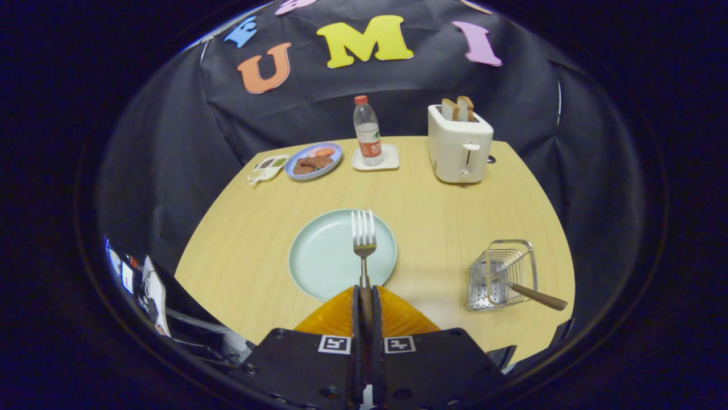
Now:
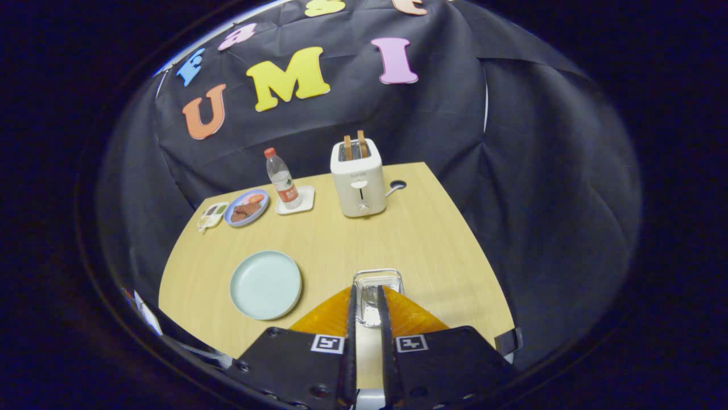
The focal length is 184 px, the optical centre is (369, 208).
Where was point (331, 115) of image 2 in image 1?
[414, 80]
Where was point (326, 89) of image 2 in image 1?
[409, 54]
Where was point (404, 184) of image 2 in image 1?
[493, 159]
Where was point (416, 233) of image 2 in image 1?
[511, 209]
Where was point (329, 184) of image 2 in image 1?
[413, 147]
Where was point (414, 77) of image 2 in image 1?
[498, 61]
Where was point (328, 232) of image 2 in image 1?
[421, 195]
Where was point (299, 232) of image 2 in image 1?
[385, 192]
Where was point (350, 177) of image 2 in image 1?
[465, 138]
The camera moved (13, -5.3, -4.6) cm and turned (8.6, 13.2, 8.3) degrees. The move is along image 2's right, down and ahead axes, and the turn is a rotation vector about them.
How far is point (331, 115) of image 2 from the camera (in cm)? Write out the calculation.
Same point in image 1: (414, 80)
Lens distortion: too large to triangulate
Estimated depth ≈ 66.4 cm
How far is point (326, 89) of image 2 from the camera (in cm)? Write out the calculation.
Same point in image 1: (409, 54)
Lens distortion: too large to triangulate
Estimated depth ≈ 57.8 cm
